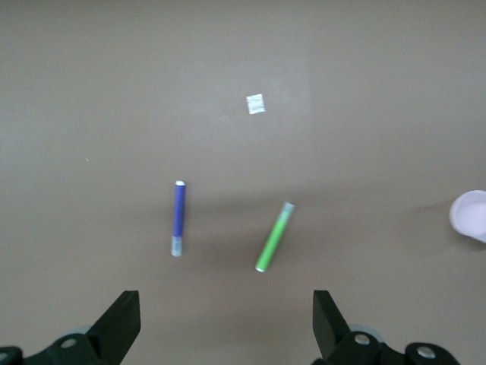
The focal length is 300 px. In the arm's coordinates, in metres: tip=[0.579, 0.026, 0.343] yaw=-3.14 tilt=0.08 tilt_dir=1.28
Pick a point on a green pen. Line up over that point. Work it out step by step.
Green pen: pixel (277, 231)
Where the gripper would land: (244, 189)
Offset right in the picture ≈ 0.057 m
Offset up in the picture ≈ -0.074 m
Picture right, in the arm's axes = (cos(yaw), sin(yaw)) = (cos(-3.14), sin(-3.14)) = (-1.000, -0.002)
Picture up, in the arm's axes = (-sin(yaw), cos(yaw)) = (0.002, -1.000)
Move = offset right × picture right + offset up × picture up = 0.057 × (-1.000, -0.002) + (-0.074) × (0.002, -1.000) = (-0.057, 0.074) m
Goal = tip + move = (0.579, 0.026) + (-0.057, 0.074) = (0.522, 0.100) m
Length of the move = √((-0.057)² + 0.074²) = 0.093 m
Already lined up (within 0.02 m)? 0.093 ≥ 0.02, so no
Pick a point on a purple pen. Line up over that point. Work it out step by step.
Purple pen: pixel (179, 198)
Where the gripper would land: (244, 189)
Offset right in the picture ≈ -0.110 m
Offset up in the picture ≈ -0.013 m
Picture right, in the arm's axes = (cos(yaw), sin(yaw)) = (cos(-3.14), sin(-3.14)) = (-1.000, -0.002)
Picture up, in the arm's axes = (-sin(yaw), cos(yaw)) = (0.002, -1.000)
Move = offset right × picture right + offset up × picture up = -0.110 × (-1.000, -0.002) + (-0.013) × (0.002, -1.000) = (0.110, 0.013) m
Goal = tip + move = (0.579, 0.026) + (0.110, 0.013) = (0.689, 0.039) m
Length of the move = √(0.110² + 0.013²) = 0.111 m
Already lined up (within 0.02 m)? 0.111 ≥ 0.02, so no
